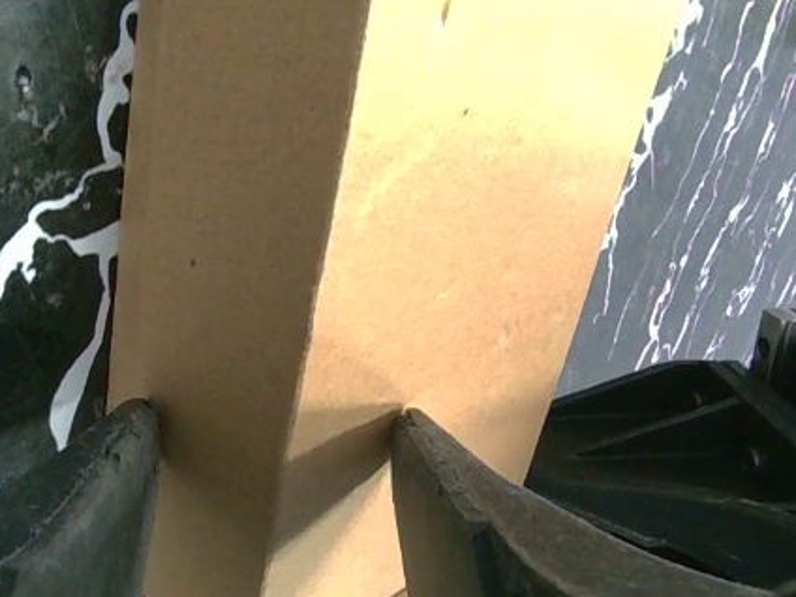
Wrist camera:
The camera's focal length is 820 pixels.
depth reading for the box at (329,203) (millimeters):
106
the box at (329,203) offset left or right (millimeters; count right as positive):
8
